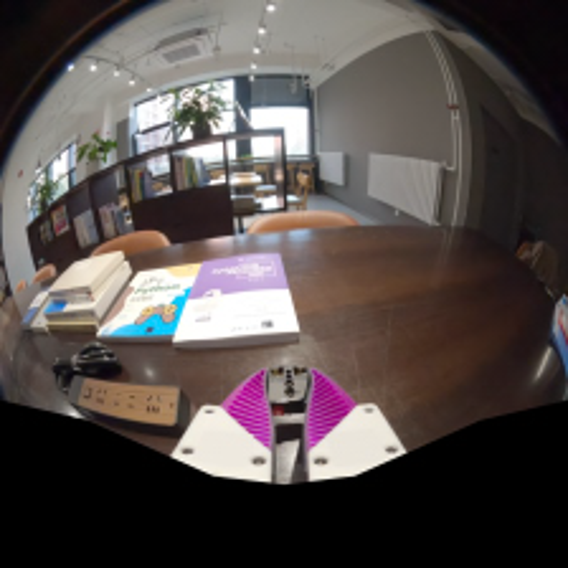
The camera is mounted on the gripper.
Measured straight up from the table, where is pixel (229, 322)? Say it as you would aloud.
seventeen millimetres
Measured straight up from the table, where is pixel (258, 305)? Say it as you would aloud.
seventeen millimetres
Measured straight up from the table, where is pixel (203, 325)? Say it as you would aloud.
sixteen millimetres
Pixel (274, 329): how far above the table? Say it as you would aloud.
seventeen millimetres
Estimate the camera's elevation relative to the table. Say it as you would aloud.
two hundred forty-four millimetres
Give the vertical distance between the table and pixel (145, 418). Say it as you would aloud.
thirty-one millimetres
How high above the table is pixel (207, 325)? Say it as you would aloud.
sixteen millimetres
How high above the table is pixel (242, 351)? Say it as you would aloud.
zero millimetres
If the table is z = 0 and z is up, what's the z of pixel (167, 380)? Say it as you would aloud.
zero millimetres
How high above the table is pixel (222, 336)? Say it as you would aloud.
sixteen millimetres
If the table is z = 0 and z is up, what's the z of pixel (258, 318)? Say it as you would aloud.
seventeen millimetres
